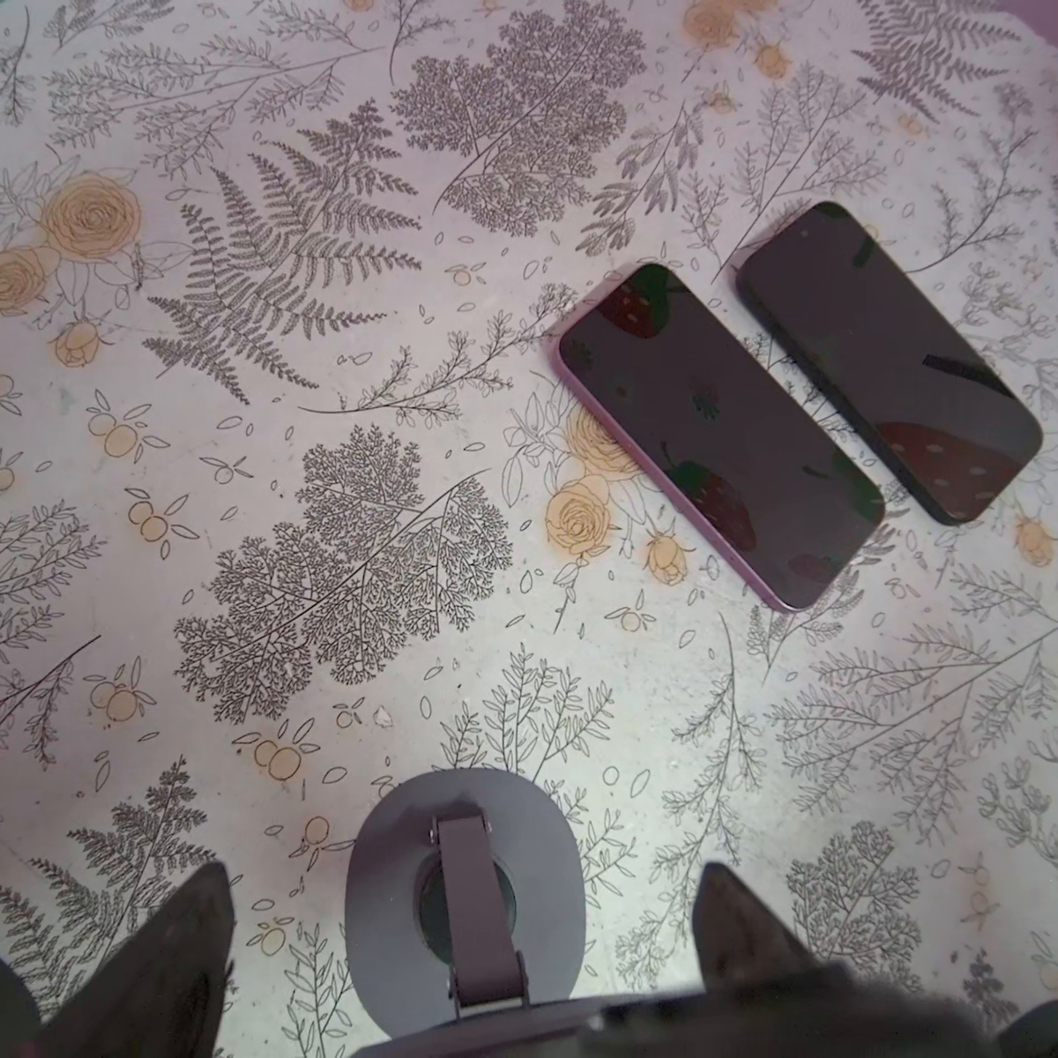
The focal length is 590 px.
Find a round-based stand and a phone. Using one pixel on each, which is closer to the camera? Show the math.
Round-based stand: pixel (399, 979), depth ~ 19.1 cm
Phone: pixel (923, 398), depth ~ 25.4 cm
Depths: 19.1 < 25.4
Closer to the camera: round-based stand
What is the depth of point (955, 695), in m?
0.23
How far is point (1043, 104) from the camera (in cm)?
31.7
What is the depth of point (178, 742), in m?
0.20
